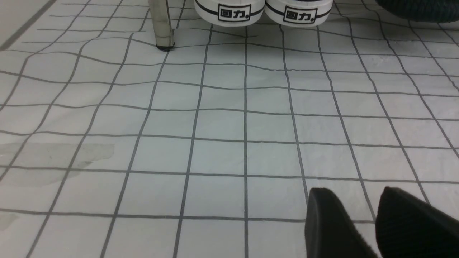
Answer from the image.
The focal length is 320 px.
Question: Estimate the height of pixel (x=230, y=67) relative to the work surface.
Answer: 0.0 cm

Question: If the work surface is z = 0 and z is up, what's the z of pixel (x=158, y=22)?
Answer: 3.1 cm

